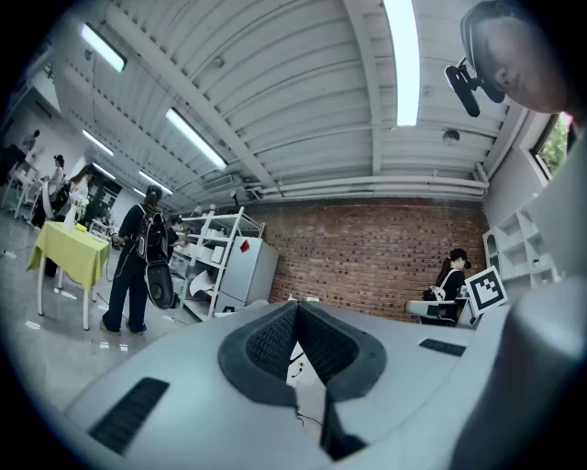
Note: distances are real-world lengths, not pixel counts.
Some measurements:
Going straight from point (337, 128) to point (345, 248) covers 5.5 feet.
The estimated depth of point (345, 248) from the camera is 6.5 feet.
Between point (371, 234) and point (174, 208), the one closer to the camera is point (371, 234).
By my estimate, point (337, 128) is 5.0 feet from the camera.
